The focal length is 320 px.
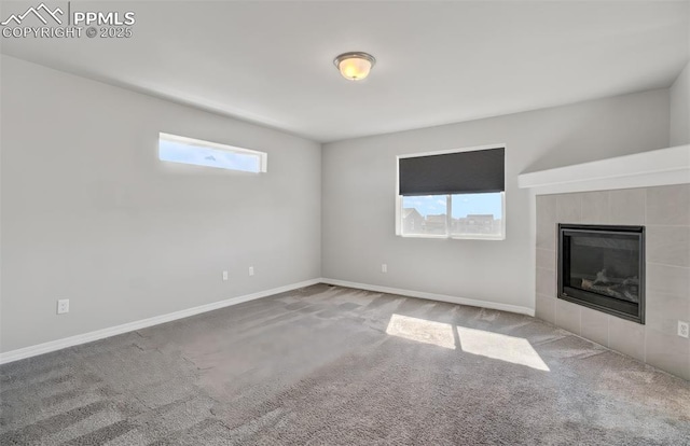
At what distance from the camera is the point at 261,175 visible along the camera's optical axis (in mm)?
4910

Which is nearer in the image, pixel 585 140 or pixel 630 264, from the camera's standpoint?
pixel 630 264

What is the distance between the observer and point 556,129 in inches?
154

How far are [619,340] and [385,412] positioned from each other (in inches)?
94.9

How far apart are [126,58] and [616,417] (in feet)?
14.6

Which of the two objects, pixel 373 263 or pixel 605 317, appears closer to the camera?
pixel 605 317

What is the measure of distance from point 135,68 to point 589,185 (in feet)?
14.8

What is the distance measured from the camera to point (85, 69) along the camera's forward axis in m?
2.95

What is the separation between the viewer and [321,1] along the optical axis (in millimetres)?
2021

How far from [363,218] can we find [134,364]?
12.3ft

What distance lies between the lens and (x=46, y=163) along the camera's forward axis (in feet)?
9.53

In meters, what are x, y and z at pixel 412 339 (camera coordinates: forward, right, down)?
(3.21, 0.67, 1.17)

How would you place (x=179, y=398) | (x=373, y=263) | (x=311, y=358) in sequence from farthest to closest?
(x=373, y=263) > (x=311, y=358) > (x=179, y=398)

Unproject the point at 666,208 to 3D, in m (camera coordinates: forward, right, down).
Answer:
(2.61, 2.61, -0.12)

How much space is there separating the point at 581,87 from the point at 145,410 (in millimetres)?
4766

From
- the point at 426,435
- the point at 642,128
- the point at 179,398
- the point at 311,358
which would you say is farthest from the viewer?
the point at 642,128

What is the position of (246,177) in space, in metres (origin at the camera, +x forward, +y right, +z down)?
(4.68, -1.44, -0.67)

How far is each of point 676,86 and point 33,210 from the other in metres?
6.16

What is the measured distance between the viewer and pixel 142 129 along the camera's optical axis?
11.6 feet

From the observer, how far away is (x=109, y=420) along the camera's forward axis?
1.93 metres

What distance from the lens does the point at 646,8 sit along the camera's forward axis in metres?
2.12

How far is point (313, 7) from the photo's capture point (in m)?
2.07

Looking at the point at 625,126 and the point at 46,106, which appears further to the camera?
the point at 625,126
